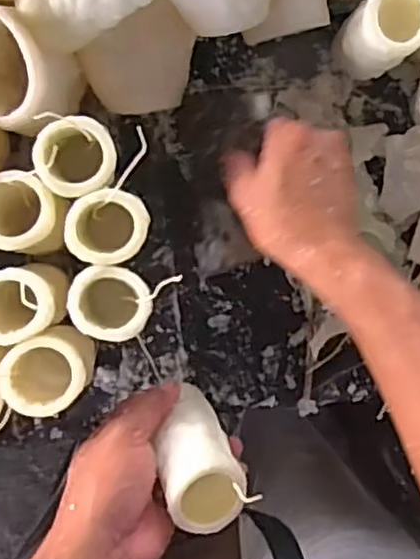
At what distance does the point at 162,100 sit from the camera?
1.680ft

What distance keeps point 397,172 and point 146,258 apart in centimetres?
21.6

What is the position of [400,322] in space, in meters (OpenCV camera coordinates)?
(0.112, 0.025, 0.398)

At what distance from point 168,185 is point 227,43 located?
0.127 m

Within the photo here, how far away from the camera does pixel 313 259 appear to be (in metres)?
0.426

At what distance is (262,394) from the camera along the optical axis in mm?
566

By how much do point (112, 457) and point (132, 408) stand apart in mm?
37

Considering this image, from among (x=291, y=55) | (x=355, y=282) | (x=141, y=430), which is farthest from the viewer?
(x=291, y=55)

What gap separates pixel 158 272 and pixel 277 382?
132mm

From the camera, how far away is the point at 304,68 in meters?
0.545

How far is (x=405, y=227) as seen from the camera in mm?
558

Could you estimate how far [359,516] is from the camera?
637mm

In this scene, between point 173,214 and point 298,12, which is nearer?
point 298,12

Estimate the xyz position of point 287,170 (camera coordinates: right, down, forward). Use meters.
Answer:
(0.051, -0.071, 0.439)

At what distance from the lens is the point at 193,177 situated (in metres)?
0.548

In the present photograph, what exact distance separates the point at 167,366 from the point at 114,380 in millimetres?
42

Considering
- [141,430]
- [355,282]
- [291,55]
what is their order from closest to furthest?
[355,282]
[141,430]
[291,55]

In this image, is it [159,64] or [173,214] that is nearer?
[159,64]

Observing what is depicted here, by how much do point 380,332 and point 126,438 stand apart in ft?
0.574

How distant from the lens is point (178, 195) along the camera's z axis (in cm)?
55.7

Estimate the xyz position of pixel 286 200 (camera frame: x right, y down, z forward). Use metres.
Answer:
(0.050, -0.051, 0.436)

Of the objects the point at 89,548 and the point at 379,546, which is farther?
the point at 379,546

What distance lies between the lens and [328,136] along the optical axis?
1.489 ft
